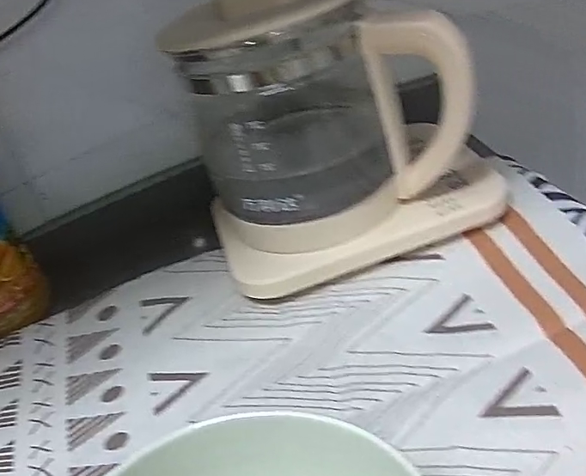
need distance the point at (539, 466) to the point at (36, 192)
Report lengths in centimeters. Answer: 48.8 centimeters.
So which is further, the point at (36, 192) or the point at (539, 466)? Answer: The point at (36, 192).
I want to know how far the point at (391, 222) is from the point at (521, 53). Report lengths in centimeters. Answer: 31.4 centimeters.
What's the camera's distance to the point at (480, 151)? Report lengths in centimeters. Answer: 58.0 centimeters.
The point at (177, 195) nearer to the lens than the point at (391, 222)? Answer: Nope.
